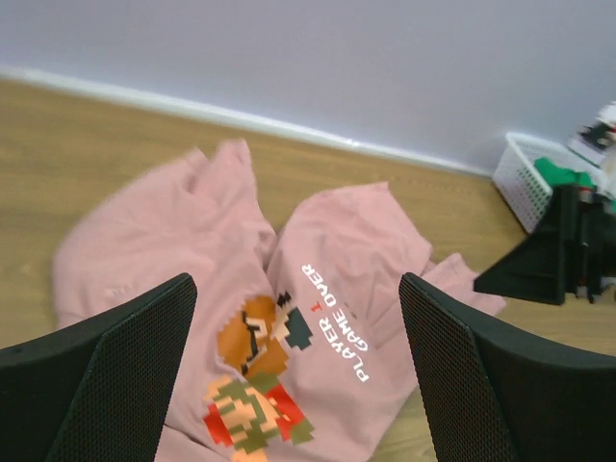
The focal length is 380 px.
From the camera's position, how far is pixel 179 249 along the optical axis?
44.4 cm

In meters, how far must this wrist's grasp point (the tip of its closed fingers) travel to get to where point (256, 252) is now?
0.337

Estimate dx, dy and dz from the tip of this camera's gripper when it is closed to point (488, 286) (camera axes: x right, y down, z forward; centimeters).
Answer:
(17.2, 3.0, 20.2)

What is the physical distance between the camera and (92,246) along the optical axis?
0.403 m

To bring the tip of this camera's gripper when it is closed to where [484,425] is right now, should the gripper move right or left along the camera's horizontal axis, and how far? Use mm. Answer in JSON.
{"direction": "right", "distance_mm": 43}

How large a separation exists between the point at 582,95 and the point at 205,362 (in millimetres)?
870

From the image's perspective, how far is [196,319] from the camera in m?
0.395

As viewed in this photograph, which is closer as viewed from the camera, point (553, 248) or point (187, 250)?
point (553, 248)

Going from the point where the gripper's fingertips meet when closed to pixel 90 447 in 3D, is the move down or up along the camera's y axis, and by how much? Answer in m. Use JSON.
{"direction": "down", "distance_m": 0.030}

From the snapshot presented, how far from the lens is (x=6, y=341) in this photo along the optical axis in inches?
12.76

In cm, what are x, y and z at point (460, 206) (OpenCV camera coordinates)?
(29.2, -5.9, 73.2)

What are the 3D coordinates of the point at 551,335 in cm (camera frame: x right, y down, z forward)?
(37.7, 15.5, 58.6)

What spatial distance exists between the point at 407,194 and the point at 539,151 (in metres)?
0.381

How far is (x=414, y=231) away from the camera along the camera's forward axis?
0.613m

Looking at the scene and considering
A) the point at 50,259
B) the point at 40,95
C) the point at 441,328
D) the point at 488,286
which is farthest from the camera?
the point at 40,95

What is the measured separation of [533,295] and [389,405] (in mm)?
192

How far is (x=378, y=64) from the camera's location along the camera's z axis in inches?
25.40

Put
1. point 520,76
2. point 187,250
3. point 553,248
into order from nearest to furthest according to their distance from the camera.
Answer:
point 553,248 < point 187,250 < point 520,76

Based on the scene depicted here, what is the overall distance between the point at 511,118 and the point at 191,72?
640 mm

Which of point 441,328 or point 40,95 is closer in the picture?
point 441,328

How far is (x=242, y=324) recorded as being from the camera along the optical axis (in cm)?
40.6

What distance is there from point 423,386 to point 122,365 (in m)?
0.090

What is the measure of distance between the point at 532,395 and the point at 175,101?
673mm

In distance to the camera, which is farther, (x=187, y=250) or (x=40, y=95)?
(x=40, y=95)

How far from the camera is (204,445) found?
33.1 centimetres

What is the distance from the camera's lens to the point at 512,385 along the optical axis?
0.068m

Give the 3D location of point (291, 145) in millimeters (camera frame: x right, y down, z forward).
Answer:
(-35, -159, 662)
